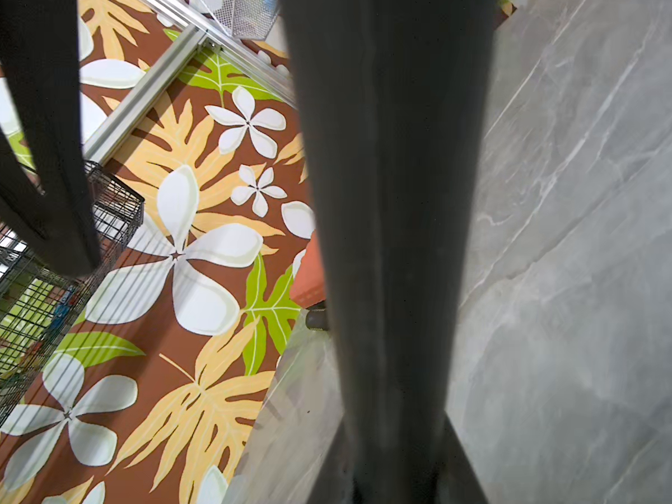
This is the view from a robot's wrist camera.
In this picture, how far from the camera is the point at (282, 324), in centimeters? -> 70.2 cm.
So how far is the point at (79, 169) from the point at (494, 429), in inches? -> 8.5 in.
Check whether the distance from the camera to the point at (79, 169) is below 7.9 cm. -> No.
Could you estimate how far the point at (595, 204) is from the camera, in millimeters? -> 203 mm.
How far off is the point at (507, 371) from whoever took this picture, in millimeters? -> 215 mm.
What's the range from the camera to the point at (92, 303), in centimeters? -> 60.6 cm.
